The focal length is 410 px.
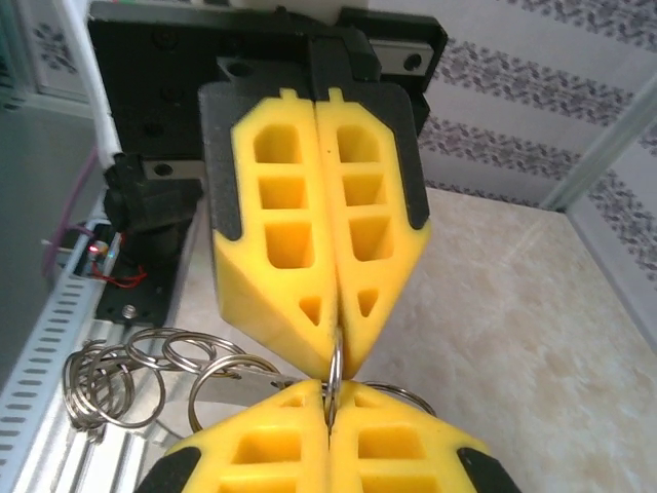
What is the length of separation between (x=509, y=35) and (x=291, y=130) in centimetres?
68.7

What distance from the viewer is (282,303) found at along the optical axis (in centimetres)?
8.4

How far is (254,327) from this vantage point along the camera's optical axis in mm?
97

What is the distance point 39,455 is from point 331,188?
38.3 cm

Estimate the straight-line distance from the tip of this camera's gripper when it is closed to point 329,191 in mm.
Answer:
49

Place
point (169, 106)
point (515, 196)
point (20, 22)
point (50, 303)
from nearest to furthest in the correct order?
point (169, 106) → point (50, 303) → point (20, 22) → point (515, 196)

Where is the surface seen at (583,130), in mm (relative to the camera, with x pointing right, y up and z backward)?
(491, 231, -770)

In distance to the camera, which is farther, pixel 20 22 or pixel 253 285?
pixel 20 22

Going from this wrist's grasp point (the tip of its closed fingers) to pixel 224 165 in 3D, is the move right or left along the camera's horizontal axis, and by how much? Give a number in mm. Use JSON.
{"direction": "left", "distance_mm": 23}

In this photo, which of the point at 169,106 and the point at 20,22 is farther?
the point at 20,22

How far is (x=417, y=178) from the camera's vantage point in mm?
100

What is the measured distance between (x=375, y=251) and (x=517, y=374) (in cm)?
50.9

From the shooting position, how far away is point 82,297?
0.430 meters

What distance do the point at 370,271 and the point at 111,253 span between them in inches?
18.34

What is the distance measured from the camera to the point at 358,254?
102 mm

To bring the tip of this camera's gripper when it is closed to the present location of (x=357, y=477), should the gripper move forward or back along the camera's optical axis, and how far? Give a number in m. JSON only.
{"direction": "back", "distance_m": 0.036}

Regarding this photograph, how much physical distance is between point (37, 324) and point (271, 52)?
0.419 meters

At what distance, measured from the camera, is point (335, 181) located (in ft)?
0.308

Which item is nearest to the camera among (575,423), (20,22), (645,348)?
(575,423)

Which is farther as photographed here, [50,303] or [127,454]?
[50,303]

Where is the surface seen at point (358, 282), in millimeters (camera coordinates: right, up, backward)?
(7, -7, -90)

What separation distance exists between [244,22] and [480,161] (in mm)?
788

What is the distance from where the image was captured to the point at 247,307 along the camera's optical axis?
92 mm

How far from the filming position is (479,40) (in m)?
0.634

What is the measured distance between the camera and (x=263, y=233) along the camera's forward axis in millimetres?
87

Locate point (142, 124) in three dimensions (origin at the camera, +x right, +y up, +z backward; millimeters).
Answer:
(-55, 37, -119)

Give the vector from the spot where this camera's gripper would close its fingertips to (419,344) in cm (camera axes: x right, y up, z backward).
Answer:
(11.4, -8.3, -41.9)
